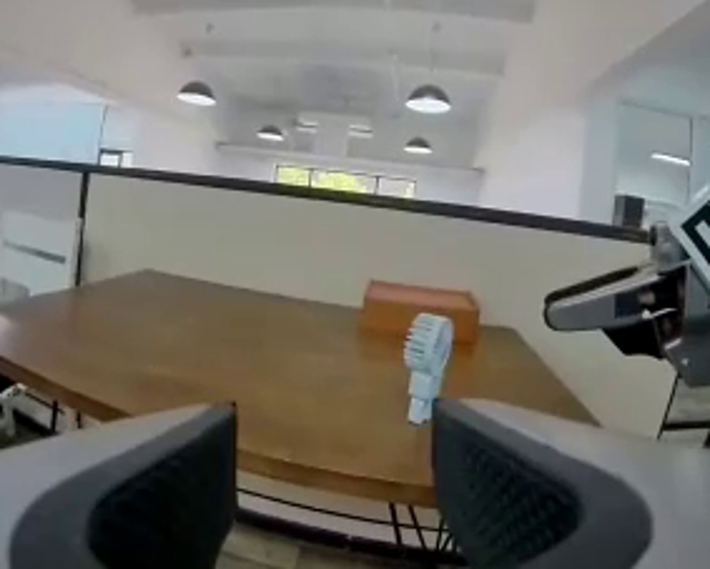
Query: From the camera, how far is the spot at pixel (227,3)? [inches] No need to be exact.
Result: Depth: 154 in.
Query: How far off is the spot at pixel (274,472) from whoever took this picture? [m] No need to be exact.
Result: 0.36 m or so.
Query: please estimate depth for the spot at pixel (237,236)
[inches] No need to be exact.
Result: The depth is 38 in.
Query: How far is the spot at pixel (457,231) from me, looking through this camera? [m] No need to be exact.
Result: It's about 0.88 m away.
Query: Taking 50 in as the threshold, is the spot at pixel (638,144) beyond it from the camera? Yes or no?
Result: yes
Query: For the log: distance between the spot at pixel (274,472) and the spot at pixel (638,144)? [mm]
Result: Roughly 4279 mm in a straight line.
